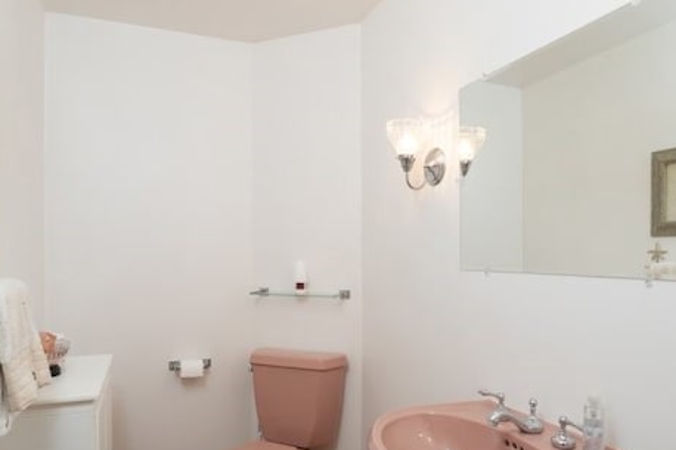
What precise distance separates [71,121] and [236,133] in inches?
31.5

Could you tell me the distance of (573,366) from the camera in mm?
1233

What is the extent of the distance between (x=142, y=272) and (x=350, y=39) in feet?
5.28

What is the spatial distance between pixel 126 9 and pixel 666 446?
2.66 m

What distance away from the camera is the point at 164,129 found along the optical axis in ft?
8.37

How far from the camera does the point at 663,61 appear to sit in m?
1.09

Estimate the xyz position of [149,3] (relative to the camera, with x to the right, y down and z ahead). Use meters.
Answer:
(-0.88, -1.03, 2.32)

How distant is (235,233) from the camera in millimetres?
2633

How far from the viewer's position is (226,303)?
8.49ft

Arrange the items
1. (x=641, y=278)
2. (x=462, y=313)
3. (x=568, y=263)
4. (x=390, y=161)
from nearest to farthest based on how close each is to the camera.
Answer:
(x=641, y=278) → (x=568, y=263) → (x=462, y=313) → (x=390, y=161)

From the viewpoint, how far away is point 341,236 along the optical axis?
2.50 meters

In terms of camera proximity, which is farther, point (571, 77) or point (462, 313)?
point (462, 313)

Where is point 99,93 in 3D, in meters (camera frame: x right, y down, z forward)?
(-1.18, -0.65, 2.44)

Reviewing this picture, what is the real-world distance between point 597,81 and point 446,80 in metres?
0.65

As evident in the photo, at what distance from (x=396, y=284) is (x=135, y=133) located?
153cm

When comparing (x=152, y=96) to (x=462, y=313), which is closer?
(x=462, y=313)

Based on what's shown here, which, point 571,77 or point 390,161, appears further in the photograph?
point 390,161

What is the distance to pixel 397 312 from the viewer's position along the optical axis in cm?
212

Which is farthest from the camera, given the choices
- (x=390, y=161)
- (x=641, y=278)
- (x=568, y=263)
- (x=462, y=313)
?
(x=390, y=161)

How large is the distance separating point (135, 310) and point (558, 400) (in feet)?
6.55

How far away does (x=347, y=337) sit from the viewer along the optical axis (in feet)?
8.07

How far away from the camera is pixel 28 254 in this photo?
78.6 inches

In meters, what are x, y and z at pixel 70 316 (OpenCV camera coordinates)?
(-1.30, 0.45, 2.32)
